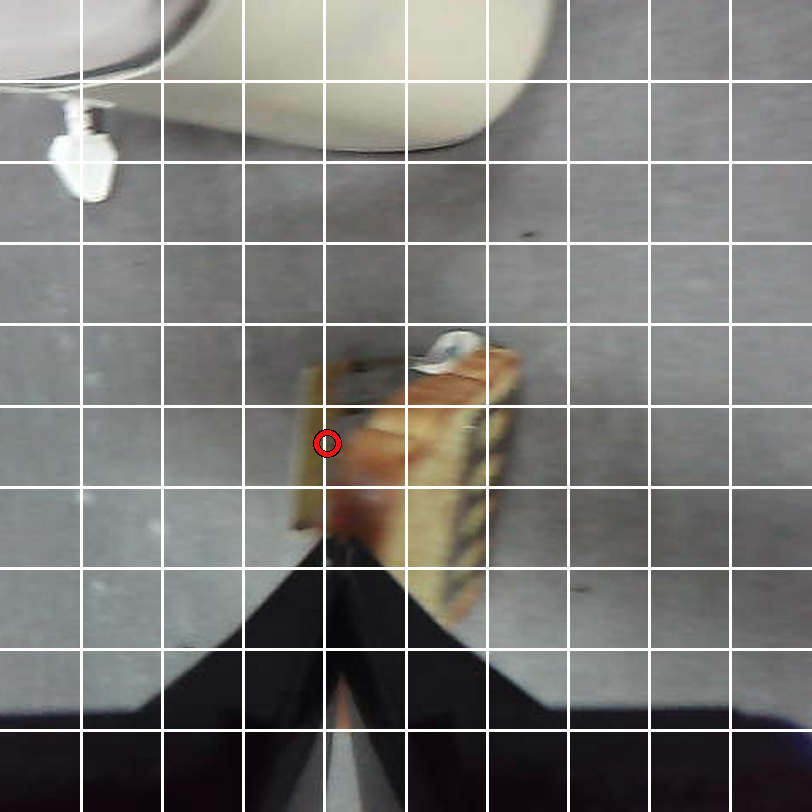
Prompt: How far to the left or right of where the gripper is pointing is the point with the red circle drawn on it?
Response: left by 0.5 centimetres

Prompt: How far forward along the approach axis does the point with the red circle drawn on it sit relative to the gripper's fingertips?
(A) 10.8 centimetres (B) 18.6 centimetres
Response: B

